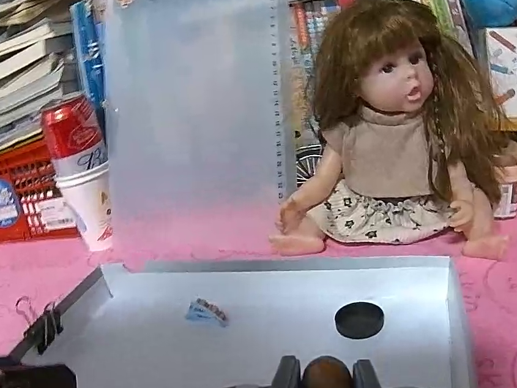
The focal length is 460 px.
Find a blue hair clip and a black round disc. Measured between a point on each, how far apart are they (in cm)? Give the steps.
Blue hair clip: at (207, 312), depth ≈ 32.4 cm
Black round disc: at (360, 320), depth ≈ 30.6 cm
Offset across the image ≈ 10.9 cm
Depth offset = 32.4 − 30.6 = 1.8 cm
Straight-line distance = √(offset across the image² + depth offset²) = √(10.9² + 1.8²) = 11.0 cm
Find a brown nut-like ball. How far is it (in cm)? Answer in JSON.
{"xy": [327, 383], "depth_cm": 12.7}
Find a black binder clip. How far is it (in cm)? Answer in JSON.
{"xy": [45, 327], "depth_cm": 29.6}
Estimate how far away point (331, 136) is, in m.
0.419
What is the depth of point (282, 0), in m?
0.408
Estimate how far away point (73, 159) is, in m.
0.436
